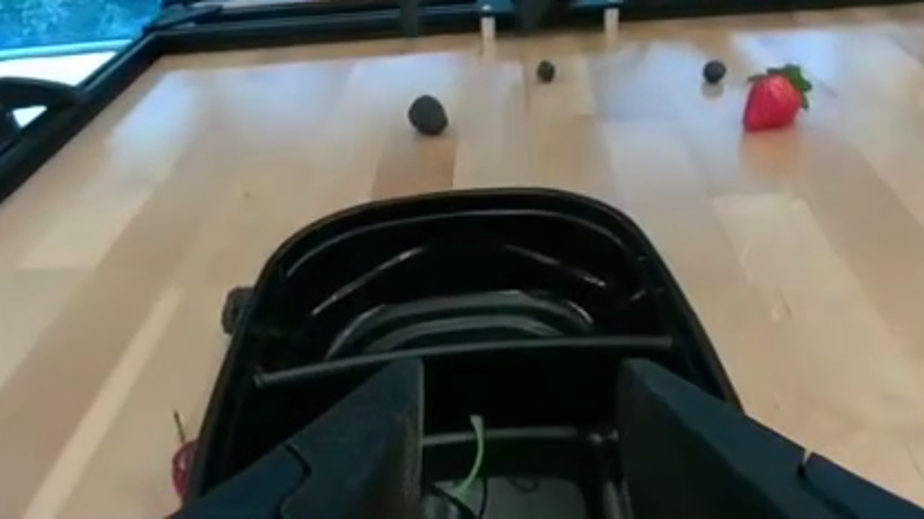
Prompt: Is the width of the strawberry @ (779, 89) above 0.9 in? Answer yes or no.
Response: Yes

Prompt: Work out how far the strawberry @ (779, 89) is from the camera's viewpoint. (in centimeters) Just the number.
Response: 43.0

